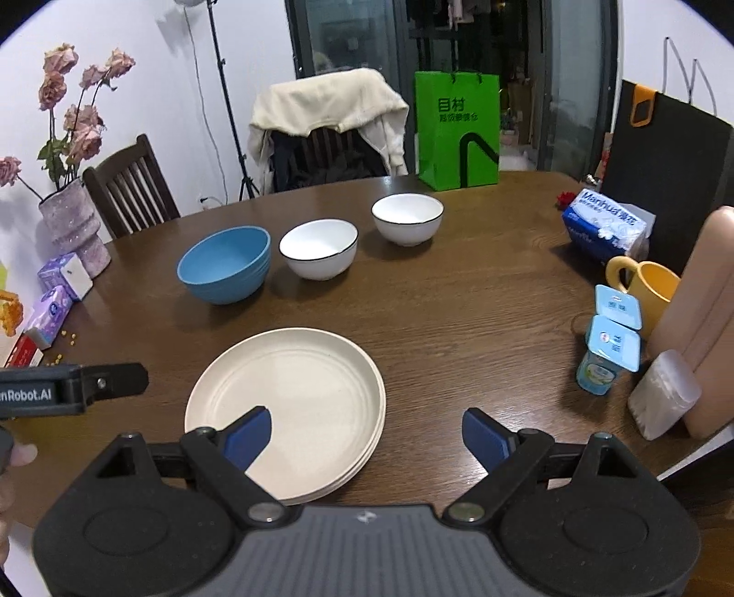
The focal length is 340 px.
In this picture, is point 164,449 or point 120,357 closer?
point 164,449

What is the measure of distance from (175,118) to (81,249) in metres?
1.12

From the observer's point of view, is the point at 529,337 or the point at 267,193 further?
the point at 267,193

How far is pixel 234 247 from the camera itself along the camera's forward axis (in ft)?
1.72

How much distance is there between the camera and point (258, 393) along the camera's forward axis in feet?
1.15

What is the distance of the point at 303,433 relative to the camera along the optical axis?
12.60 inches

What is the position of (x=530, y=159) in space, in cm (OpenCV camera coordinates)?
(150.3, -160.0, 261.4)

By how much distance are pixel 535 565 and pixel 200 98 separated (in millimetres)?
2097

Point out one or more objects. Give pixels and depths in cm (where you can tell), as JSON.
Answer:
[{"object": "blue bowl", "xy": [225, 264], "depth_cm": 52.5}, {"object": "pink container", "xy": [702, 322]}, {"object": "yellow mug", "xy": [652, 285]}, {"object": "tissue pack", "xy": [606, 225], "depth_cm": 41.8}]

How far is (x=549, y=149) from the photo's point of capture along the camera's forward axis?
2.09 meters

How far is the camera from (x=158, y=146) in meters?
1.12

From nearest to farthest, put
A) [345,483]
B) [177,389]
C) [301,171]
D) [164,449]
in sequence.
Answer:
[164,449] < [345,483] < [177,389] < [301,171]

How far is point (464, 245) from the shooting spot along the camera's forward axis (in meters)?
0.55

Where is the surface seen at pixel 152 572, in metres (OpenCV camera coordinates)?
(-0.033, 0.036, 0.034)

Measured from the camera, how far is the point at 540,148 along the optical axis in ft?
6.75

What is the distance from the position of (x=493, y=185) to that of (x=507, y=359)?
536 millimetres

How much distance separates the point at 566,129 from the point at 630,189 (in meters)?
2.31

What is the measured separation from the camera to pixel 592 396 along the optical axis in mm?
326
